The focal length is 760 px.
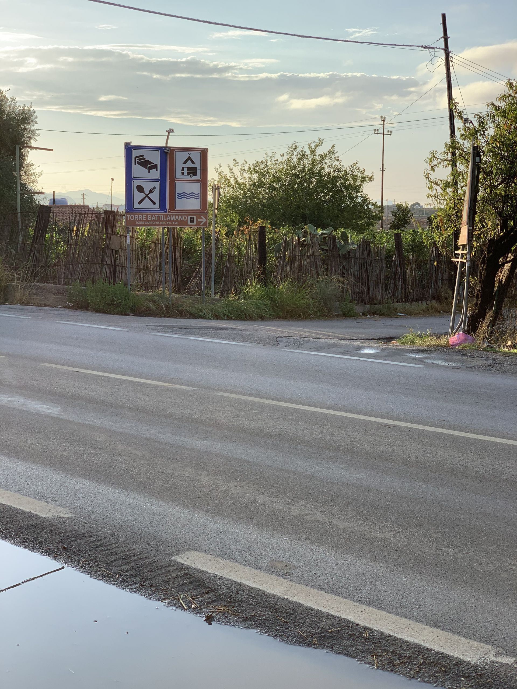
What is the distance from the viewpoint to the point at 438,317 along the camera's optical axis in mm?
22891

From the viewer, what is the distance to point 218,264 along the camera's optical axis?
20812mm

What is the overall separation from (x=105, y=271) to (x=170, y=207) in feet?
10.1

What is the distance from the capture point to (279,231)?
2709 centimetres

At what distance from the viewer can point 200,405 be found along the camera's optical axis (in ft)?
22.8

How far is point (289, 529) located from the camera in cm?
406

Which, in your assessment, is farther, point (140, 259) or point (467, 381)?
point (140, 259)

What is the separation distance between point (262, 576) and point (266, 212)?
49427 millimetres

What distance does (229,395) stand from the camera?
7445mm

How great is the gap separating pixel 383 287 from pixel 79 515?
19.8 m

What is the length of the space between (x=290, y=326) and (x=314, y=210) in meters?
37.2

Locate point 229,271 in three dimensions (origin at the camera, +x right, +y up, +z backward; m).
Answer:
(-0.79, 1.95, -20.39)

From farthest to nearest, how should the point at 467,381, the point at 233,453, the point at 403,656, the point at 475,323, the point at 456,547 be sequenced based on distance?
1. the point at 475,323
2. the point at 467,381
3. the point at 233,453
4. the point at 456,547
5. the point at 403,656

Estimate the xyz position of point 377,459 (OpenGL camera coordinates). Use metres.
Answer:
(0.84, -0.81, -5.37)

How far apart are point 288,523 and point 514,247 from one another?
11.1 metres

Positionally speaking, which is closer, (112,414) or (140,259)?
(112,414)

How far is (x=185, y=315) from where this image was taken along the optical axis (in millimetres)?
17078

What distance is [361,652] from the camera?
2.90 meters

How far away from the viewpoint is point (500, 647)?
292cm

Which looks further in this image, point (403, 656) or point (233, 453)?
point (233, 453)

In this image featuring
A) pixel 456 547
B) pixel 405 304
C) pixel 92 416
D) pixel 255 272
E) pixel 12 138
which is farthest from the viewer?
pixel 12 138

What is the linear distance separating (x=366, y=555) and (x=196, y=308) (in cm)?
1373

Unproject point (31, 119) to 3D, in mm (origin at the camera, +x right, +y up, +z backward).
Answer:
(-13643, 13546, -45688)
